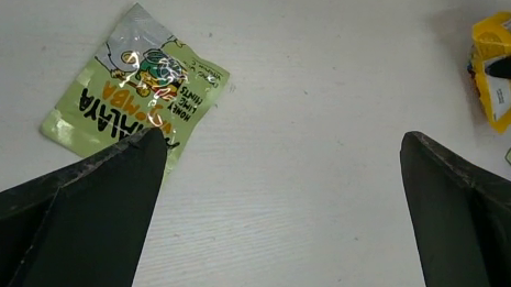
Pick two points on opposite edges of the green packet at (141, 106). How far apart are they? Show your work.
Physical span ≈ 8.7 cm
Endpoints: (87, 66), (186, 140)
Apparent span = sqrt((186 - 87)^2 + (140 - 66)^2) = 124 px
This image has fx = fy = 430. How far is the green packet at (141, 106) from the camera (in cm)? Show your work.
Depth = focal length * physical span / apparent span = 430 * 8.7 / 124 = 30.2 cm
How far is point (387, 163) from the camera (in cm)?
41.2
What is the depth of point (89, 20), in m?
0.299
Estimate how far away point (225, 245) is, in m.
0.331
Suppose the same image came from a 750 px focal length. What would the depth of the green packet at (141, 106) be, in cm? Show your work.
Depth = focal length * physical span / apparent span = 750 * 8.7 / 124 = 52.6 cm
